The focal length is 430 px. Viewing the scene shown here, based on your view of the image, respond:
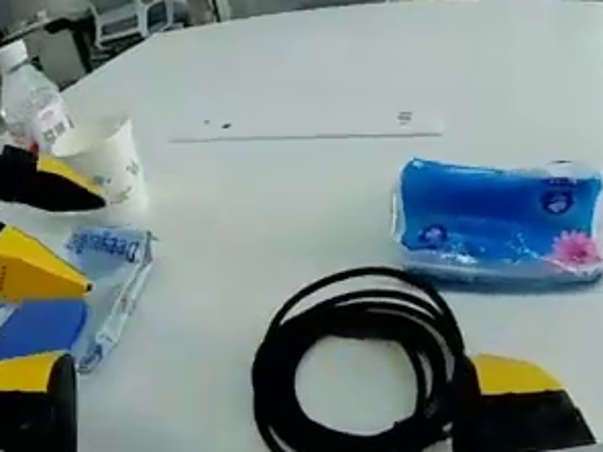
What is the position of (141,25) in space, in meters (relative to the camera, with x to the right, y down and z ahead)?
(-1.084, -1.368, 2.572)

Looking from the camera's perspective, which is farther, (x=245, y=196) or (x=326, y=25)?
(x=326, y=25)

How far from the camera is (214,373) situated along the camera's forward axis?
240mm

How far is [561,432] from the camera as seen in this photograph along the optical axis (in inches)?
2.76

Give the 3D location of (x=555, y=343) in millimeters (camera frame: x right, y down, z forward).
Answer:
(150, 73, 216)

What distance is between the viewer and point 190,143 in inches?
18.63

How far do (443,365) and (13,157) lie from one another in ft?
0.834

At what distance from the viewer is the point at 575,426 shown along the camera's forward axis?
7.1cm

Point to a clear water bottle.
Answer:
(31, 98)

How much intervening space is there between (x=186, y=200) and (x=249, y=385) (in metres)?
0.203

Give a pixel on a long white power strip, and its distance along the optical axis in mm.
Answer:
(310, 125), 459 mm

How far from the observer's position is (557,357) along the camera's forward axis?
20.8 cm

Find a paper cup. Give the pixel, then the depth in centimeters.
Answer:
(100, 161), 32.5 centimeters

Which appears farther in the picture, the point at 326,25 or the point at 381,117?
the point at 326,25

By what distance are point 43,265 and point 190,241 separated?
19.9 centimetres

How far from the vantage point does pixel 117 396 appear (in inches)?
9.11

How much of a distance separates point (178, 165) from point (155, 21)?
9.166ft

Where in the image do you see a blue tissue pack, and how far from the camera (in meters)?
[500, 222], 0.253 meters

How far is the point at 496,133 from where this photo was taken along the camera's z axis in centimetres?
39.2

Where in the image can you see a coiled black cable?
(361,365)

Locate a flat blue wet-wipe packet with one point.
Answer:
[39,320]

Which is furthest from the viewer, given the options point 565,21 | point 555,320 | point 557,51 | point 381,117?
point 565,21

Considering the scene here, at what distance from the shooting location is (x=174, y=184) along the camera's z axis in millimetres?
407
